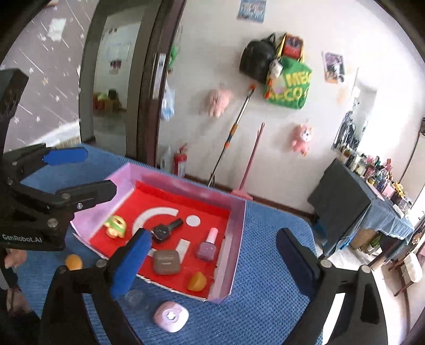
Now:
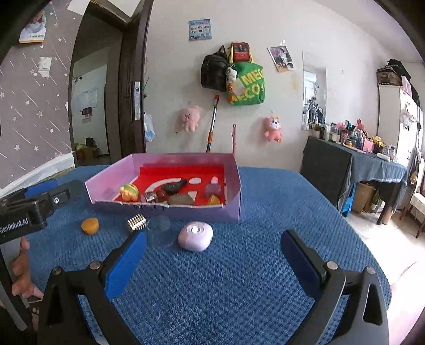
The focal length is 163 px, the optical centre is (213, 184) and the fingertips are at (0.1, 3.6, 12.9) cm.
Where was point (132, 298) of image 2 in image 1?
out of view
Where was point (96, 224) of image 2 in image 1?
[78, 262]
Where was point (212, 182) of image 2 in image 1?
[209, 239]
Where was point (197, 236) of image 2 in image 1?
[170, 324]
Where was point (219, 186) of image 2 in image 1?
[214, 250]
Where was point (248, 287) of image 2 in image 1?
out of view
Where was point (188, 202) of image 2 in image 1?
[172, 268]
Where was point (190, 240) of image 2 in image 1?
[164, 325]
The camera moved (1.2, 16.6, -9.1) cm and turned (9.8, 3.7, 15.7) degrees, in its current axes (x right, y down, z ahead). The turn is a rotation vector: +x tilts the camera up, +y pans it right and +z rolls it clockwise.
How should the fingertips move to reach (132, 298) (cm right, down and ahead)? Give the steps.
In image 1: out of view, so can't triangulate
Depth ≈ 13.7 cm
Right of the camera ≈ -9.3 cm
Down from the camera ≈ 13.3 cm
From the fingertips = (right, down, depth) - fingertips = (-9.3, 13.3, 13.7) - (0.1, 3.6, 12.9) = (-9.4, 9.7, 0.8) cm
Would the fingertips close on that exact spot? no
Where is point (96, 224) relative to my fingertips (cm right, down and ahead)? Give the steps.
In image 1: (78, 262)
Lens distortion: too large to triangulate
Depth ≈ 23.1 cm
Right of the camera ≈ -21.0 cm
Down from the camera ≈ 7.2 cm
From the fingertips = (right, down, depth) - fingertips = (-21.0, 7.2, 23.1) - (0.1, 3.6, 12.9) = (-21.1, 3.6, 10.2) cm
Would the fingertips close on that exact spot? no
